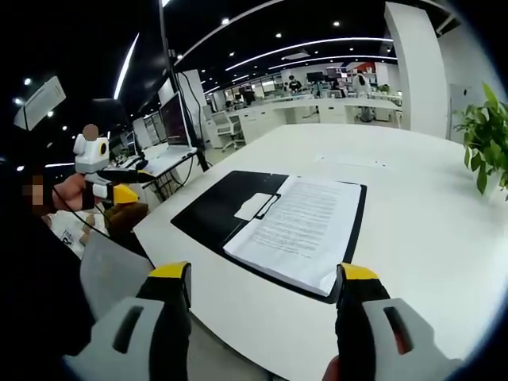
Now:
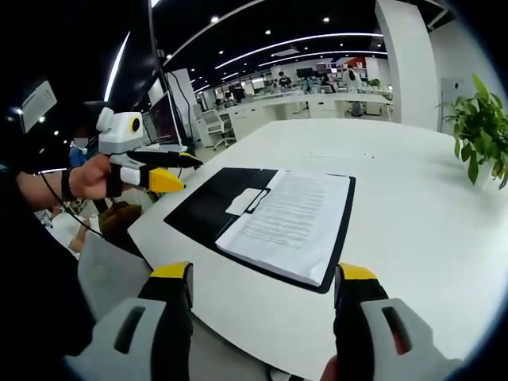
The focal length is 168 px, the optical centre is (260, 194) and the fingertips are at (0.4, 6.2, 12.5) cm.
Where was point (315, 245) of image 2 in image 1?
[326, 255]
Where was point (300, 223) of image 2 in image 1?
[310, 231]
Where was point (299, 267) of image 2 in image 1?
[308, 277]
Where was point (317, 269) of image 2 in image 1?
[327, 279]
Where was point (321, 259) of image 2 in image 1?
[330, 270]
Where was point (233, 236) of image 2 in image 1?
[242, 241]
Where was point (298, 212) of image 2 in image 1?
[309, 220]
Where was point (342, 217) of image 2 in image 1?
[353, 226]
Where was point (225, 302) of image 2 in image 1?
[230, 309]
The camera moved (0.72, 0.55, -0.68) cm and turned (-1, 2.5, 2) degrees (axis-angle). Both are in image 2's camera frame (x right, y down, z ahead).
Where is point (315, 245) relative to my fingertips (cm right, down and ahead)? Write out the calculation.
Same point in image 1: (326, 255)
Lens distortion: small
Corrected for the turn = (326, 255) rotated by (1, -2.5, -2) degrees = (319, 249)
Shift in x = 319 - 315 = 4 px, too small to triangulate
Depth ≈ 26.4 cm
Right of the camera ≈ 9.4 cm
Down from the camera ≈ 8.7 cm
From the fingertips = (right, down, depth) - fingertips = (9.4, 8.7, 26.4) - (0.4, 6.2, 12.5) = (9.0, 2.5, 13.9) cm
Between the fingers? no
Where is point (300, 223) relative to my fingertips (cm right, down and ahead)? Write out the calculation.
Same point in image 1: (310, 231)
Lens distortion: small
Corrected for the turn = (310, 231) rotated by (1, -2.5, -2) degrees = (303, 226)
Shift in x = 303 - 300 = 3 px, too small to triangulate
Depth ≈ 31.7 cm
Right of the camera ≈ 7.8 cm
Down from the camera ≈ 5.7 cm
From the fingertips = (right, down, depth) - fingertips = (7.8, 5.7, 31.7) - (0.4, 6.2, 12.5) = (7.4, -0.5, 19.2) cm
Between the fingers? no
